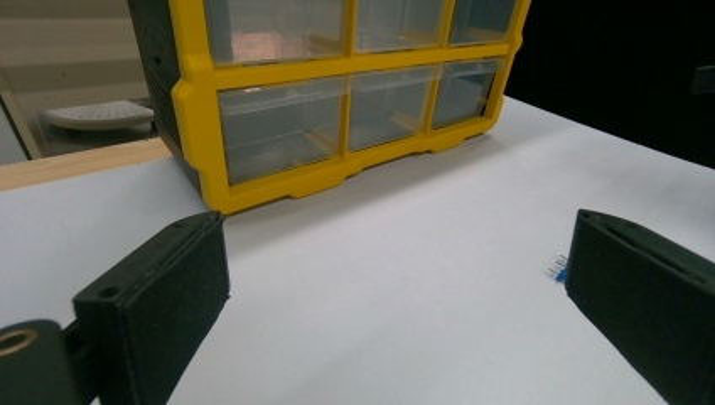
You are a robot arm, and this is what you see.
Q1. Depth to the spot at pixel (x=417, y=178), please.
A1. roughly 393 millimeters

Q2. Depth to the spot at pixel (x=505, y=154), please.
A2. roughly 459 millimeters

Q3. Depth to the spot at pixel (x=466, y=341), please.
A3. roughly 229 millimeters

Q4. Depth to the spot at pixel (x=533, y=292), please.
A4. roughly 268 millimeters

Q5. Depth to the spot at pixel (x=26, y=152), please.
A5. roughly 1252 millimeters

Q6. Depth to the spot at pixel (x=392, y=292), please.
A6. roughly 258 millimeters

